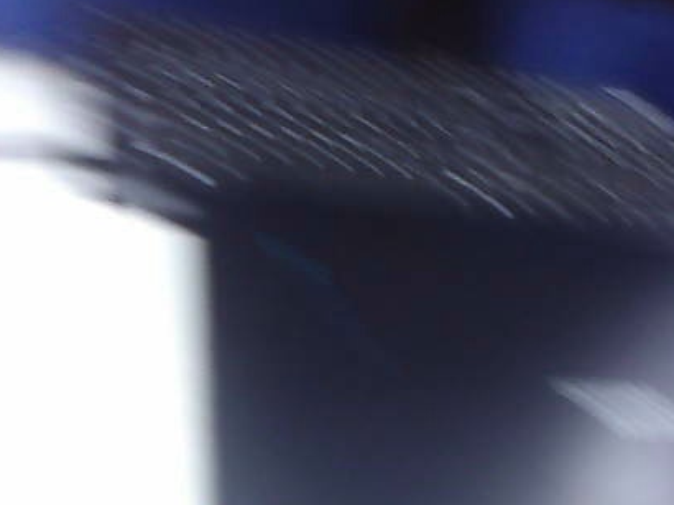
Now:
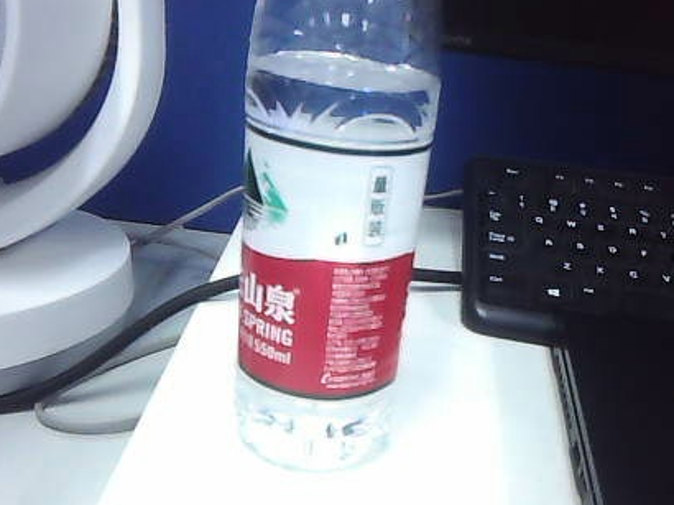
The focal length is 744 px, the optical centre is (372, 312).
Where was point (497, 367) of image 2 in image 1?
[116, 254]
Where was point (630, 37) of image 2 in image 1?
out of view
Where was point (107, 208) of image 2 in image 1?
out of view
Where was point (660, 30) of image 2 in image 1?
out of view
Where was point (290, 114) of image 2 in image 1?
out of view
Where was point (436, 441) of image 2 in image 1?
[30, 337]
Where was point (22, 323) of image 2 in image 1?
out of view
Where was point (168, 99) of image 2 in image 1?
out of view
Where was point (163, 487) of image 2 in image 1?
out of view
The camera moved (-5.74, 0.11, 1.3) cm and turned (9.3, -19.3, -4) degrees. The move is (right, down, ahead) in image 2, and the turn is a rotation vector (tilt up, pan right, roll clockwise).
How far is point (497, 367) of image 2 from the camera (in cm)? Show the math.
In image 1: (116, 254)
Lens distortion: small
Corrected for the turn = (116, 254) rotated by (-9.3, 19.3, 4) degrees = (377, 368)
Shift in x = 377 - 497 = -120 px
Pixels from centre = 377 - 372 = 5 px
Depth = (focal length * move right - pixels from centre * move ahead) / shift = (744 * (-5.74) - 5 * 1.3) / (-120) = (-4270.56 - 6.5) / (-120) = -4277.06 / (-120) = 35.6 cm
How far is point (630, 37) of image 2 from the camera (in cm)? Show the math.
In image 1: out of view, so can't triangulate
Depth by eye ≈ 42.8 cm
